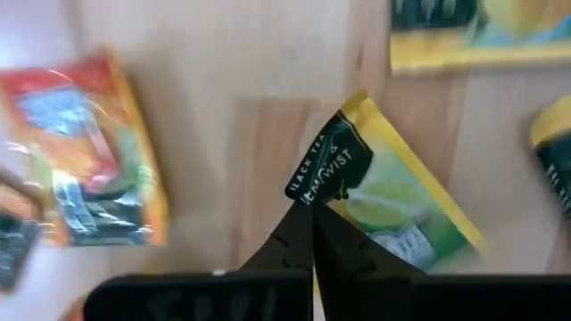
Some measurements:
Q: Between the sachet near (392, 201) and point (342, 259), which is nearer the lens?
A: point (342, 259)
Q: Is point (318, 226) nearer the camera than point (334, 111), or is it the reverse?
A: point (318, 226)
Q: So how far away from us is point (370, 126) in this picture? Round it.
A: 4 inches
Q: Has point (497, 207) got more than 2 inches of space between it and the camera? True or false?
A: true
